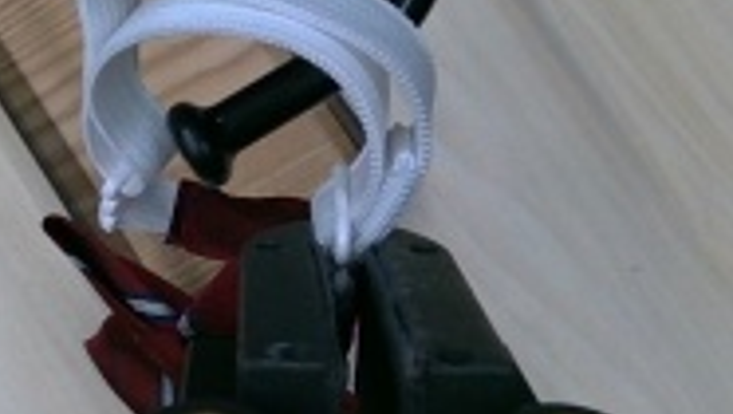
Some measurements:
The range offset of the surface at [727, 412] beyond the surface at [163, 321] is 4.5 cm.
The camera's distance to the surface at [573, 234] comes out to 32.5 cm.
Straight-line distance, the surface at [29, 13] to the surface at [727, 412]: 28.9 cm.
Between the surface at [636, 301] and the surface at [163, 321], the distance is 17.0 cm.
The 3D distance between the surface at [632, 262] and the surface at [573, 234] comes to 2.3 cm.
In camera coordinates, the surface at [636, 301] has a depth of 32.4 cm.
